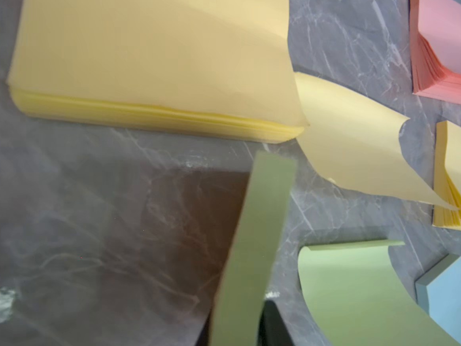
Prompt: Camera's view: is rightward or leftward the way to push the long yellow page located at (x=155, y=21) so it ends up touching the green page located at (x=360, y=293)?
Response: rightward

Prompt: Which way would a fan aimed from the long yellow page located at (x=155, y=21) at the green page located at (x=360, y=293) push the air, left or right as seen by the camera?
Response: right

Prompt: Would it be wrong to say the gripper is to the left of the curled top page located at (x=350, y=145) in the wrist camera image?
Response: no

